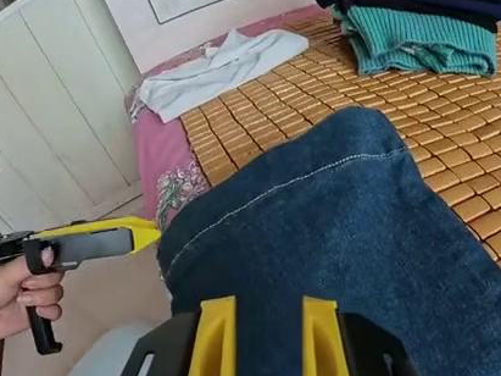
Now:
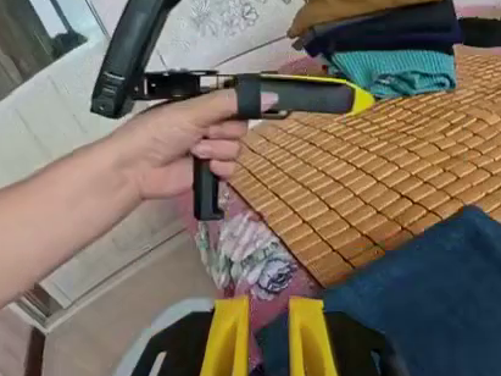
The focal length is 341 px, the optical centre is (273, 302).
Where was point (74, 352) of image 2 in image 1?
hidden
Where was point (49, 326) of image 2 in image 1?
hidden
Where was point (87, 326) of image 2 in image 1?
hidden
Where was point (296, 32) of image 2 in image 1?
out of view
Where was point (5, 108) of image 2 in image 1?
out of view
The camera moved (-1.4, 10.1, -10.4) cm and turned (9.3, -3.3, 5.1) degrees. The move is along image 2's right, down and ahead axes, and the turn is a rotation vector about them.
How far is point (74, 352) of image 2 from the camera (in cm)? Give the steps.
Match in image 1: hidden, so can't triangulate
Depth by eye ≈ 150.3 cm
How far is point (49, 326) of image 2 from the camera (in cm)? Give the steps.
Match in image 1: hidden, so can't triangulate
Depth by eye ≈ 166.5 cm
